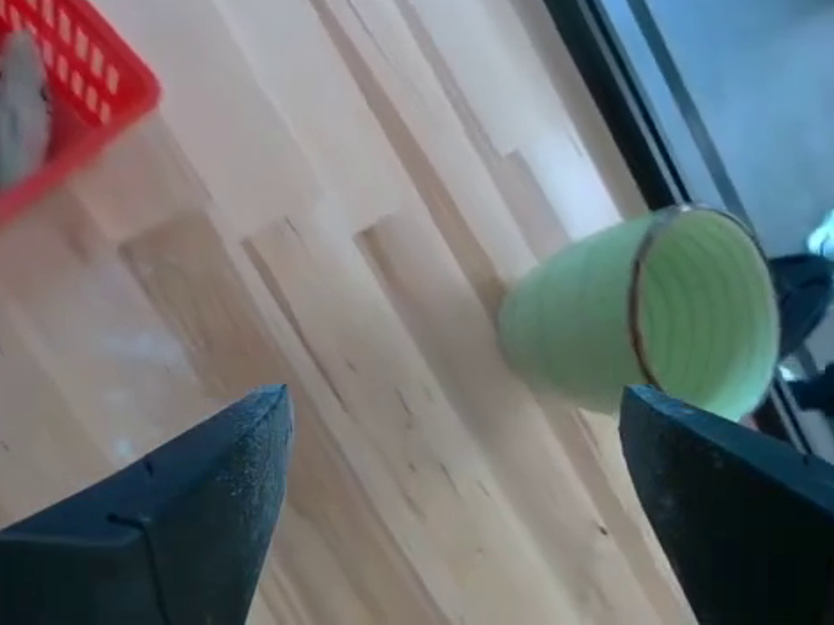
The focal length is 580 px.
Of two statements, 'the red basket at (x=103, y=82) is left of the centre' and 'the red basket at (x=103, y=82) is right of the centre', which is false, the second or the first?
the second

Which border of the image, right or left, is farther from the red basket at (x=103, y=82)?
right

